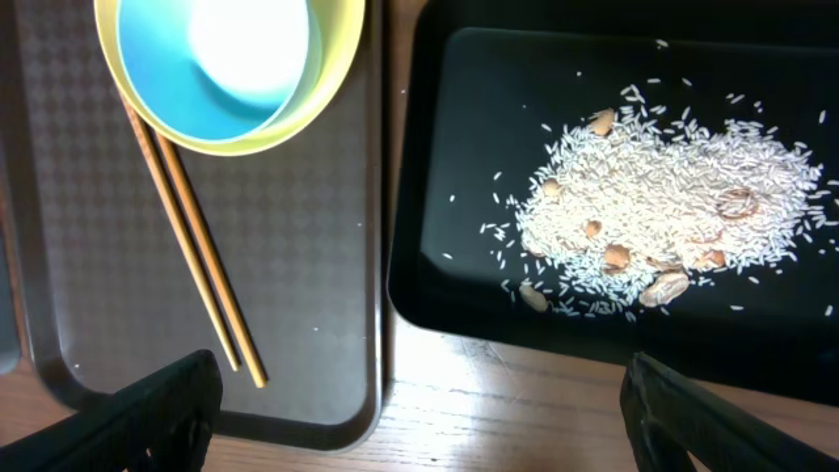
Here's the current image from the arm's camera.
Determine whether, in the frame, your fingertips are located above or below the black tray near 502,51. In the frame, the fingertips are below the black tray near 502,51.
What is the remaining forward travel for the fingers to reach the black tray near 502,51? Looks like 0.200 metres.
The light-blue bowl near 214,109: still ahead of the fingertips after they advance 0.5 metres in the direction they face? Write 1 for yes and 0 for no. 0
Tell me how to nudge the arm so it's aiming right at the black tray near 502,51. The move is 0.050 metres right and 0.065 metres up.
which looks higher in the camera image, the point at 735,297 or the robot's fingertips In the camera image, the point at 735,297 appears higher than the robot's fingertips.
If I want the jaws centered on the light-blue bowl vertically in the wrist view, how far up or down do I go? Go 0.030 metres up.
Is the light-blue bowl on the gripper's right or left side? The light-blue bowl? left.
